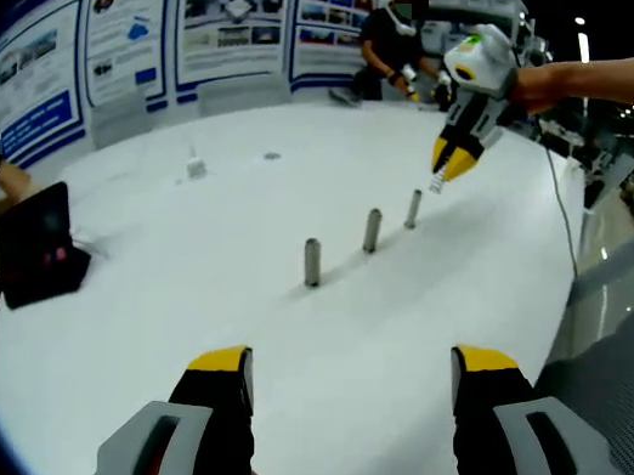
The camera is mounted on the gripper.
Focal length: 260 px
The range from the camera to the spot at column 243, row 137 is 66.0 cm.
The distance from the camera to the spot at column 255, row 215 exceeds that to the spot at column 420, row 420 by 21.3 cm.
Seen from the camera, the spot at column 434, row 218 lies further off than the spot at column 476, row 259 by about 7.5 cm.
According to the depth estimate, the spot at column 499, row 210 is 40.6 cm from the camera.
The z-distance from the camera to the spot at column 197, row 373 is 7.8 cm.
